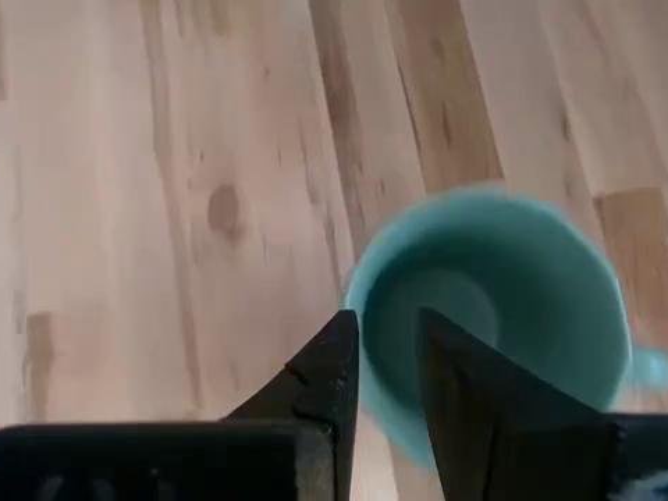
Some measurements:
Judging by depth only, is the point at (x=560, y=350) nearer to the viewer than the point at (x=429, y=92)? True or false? true
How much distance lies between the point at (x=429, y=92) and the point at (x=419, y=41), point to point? From the point at (x=429, y=92) to the point at (x=419, y=41) it is 3.3 cm.
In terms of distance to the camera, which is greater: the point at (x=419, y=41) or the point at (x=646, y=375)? Out of the point at (x=419, y=41) and the point at (x=646, y=375), the one further from the camera is the point at (x=419, y=41).
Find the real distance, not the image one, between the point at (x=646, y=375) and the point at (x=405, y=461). From the point at (x=646, y=375) to the point at (x=405, y=461) it is 13.0 cm.
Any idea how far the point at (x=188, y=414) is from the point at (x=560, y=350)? In the real scene, the point at (x=188, y=414) and the point at (x=560, y=350) are separated by 17.6 cm, point to point.
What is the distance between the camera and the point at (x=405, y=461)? Along the camera's viewing axis, the point at (x=405, y=461) is 22.1 cm out.
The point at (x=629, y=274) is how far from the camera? The camera's distance to the point at (x=629, y=274) comes out to 23.2 cm.
